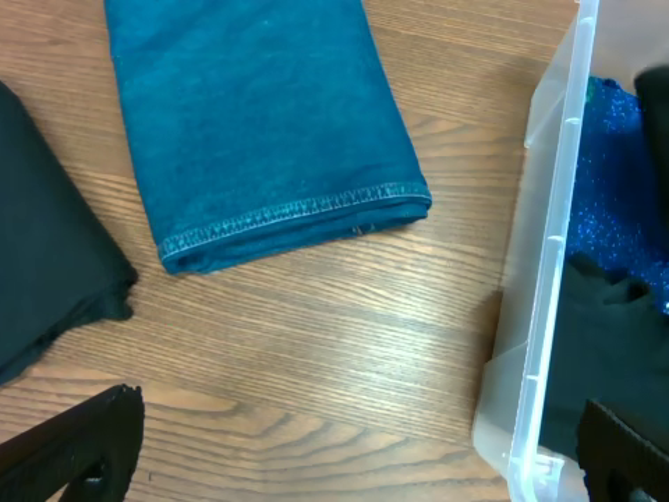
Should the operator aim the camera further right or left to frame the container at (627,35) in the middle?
right
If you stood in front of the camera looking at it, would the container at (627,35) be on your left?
yes
